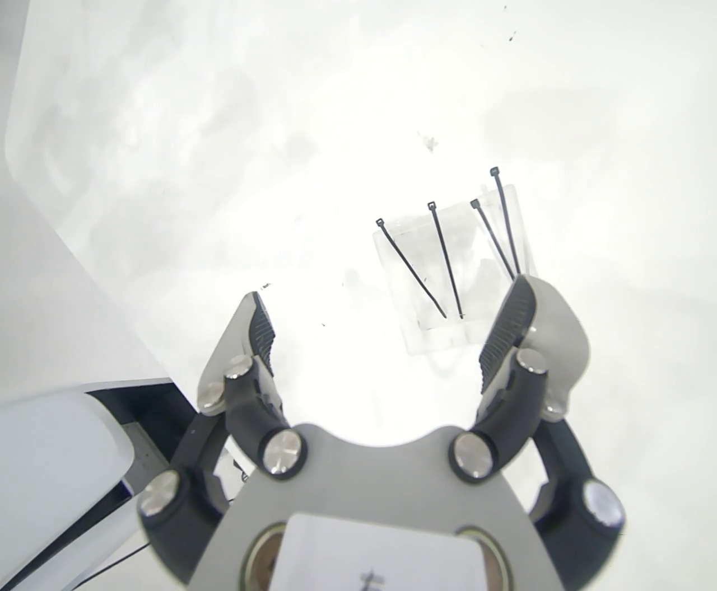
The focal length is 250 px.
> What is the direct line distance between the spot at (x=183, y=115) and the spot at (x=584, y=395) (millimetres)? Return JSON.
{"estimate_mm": 447}
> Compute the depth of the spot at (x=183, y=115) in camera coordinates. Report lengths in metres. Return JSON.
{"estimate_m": 0.263}
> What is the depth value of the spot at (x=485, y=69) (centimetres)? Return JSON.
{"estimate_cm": 17.8}
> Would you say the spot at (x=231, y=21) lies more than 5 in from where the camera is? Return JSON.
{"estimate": true}
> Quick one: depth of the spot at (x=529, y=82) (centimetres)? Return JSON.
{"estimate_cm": 17.1}
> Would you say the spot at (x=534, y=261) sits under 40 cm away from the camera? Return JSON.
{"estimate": true}
